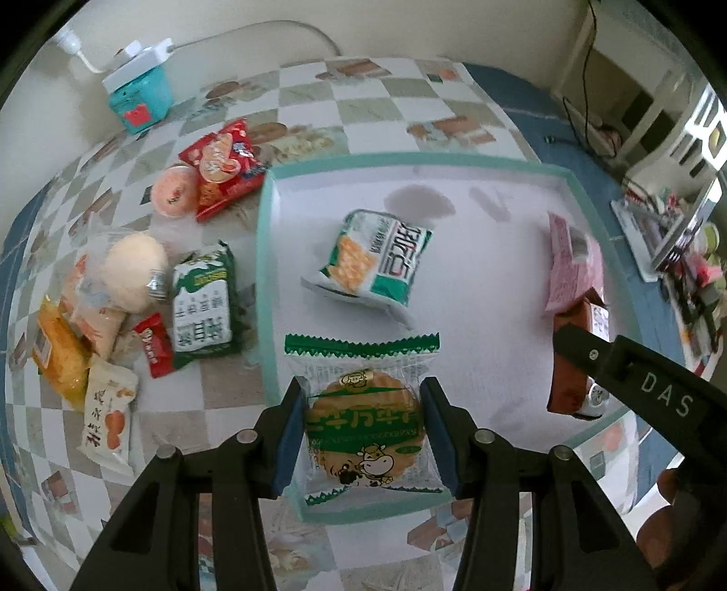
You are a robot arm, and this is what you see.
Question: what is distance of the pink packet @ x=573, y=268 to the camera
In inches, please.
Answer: Around 6.3 in

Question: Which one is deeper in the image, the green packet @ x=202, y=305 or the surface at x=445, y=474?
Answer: The green packet @ x=202, y=305

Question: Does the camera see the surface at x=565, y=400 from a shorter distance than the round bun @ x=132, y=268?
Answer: Yes

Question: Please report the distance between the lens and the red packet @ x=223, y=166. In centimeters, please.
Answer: Around 18.0 cm

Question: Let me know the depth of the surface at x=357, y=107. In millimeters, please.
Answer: Around 248 mm

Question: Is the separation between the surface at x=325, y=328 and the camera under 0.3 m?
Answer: Yes

